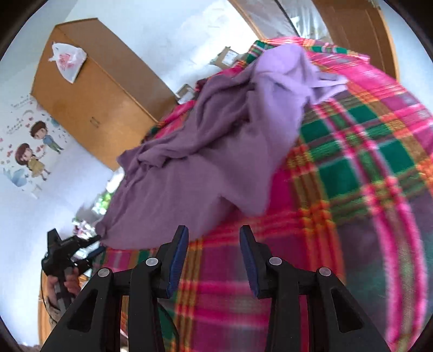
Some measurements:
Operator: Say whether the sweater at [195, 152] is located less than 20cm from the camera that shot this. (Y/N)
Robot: N.
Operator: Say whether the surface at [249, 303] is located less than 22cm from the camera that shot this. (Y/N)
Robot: Y.
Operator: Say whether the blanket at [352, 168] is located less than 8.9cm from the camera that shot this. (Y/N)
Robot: N.
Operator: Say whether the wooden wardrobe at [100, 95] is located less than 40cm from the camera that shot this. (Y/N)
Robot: N.
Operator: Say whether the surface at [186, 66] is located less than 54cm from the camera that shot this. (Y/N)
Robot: N.
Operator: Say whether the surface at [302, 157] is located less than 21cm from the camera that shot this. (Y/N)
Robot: Y.
